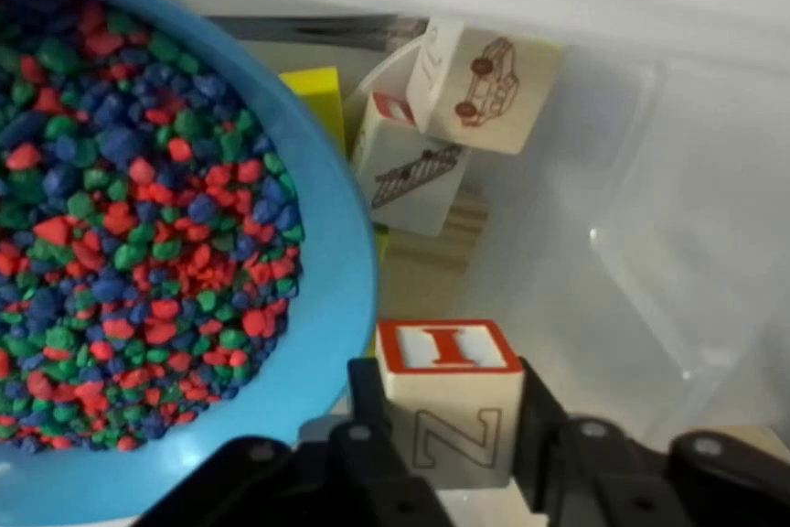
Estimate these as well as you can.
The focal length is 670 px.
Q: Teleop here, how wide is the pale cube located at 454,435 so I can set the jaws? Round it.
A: approx. 3cm
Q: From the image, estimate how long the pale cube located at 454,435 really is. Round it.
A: approx. 4cm
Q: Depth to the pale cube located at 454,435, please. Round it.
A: approx. 15cm
